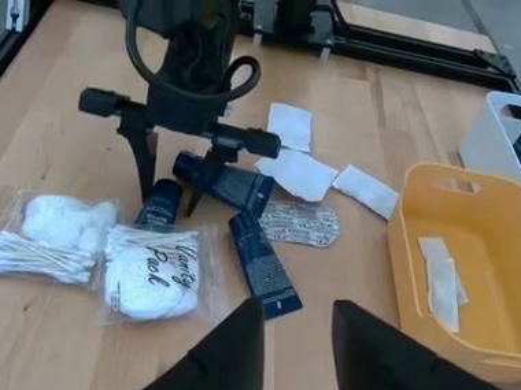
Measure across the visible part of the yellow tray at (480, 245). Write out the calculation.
True size: about 20.7 cm
Edge pixels: (464, 170), (511, 381)
Size in pixels = sqrt((511 - 464)^2 + (381 - 170)^2) = 216 px
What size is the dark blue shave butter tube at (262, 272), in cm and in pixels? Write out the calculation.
True size: about 10.5 cm
Edge pixels: (233, 216), (285, 314)
Size in pixels = sqrt((285 - 233)^2 + (314 - 216)^2) = 111 px
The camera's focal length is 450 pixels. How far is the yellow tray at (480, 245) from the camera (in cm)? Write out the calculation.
Depth = focal length * true size / size in pixels = 450 * 20.7 / 216 = 43.1 cm
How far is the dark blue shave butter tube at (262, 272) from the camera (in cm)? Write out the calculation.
Depth = focal length * true size / size in pixels = 450 * 10.5 / 111 = 42.6 cm
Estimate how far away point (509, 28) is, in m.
3.103
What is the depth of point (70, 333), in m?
0.350
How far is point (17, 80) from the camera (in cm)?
51.6
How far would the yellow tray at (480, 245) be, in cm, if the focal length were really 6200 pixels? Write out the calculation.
Depth = focal length * true size / size in pixels = 6200 * 20.7 / 216 = 594.2 cm
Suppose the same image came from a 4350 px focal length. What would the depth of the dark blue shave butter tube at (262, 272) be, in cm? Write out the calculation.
Depth = focal length * true size / size in pixels = 4350 * 10.5 / 111 = 411.5 cm
